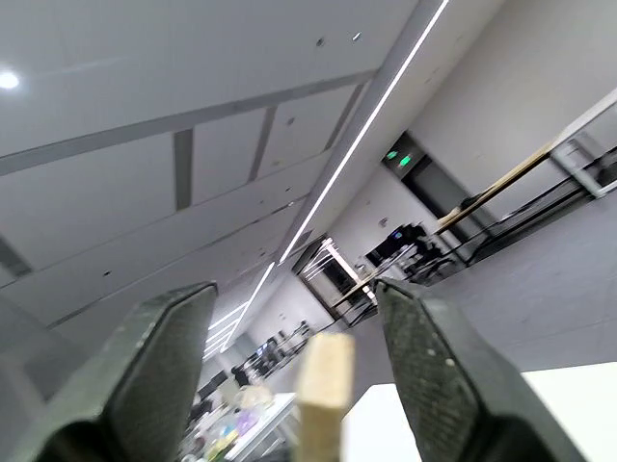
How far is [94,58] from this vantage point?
1338mm

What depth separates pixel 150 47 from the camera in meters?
1.450

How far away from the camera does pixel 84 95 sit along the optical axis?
1436 millimetres

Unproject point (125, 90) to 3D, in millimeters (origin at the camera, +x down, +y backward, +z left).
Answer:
(-869, -1539, 937)

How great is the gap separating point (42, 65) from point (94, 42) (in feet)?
0.788

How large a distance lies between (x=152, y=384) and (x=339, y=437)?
0.169 feet

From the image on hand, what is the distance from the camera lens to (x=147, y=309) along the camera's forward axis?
7.2 centimetres

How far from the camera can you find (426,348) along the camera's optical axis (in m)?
0.067

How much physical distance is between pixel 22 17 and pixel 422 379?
1.768m

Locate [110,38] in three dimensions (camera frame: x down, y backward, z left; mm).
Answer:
(-988, -1313, 876)

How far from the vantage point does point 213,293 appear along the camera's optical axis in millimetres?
97

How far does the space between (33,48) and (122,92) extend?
0.407m

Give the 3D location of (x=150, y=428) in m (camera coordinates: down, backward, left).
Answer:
(0.037, -0.062, 0.032)

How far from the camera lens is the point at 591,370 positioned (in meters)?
0.373

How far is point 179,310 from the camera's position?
2.91 inches

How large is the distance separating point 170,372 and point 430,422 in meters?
0.061

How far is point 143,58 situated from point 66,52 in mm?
331

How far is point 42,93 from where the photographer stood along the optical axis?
4.309 feet
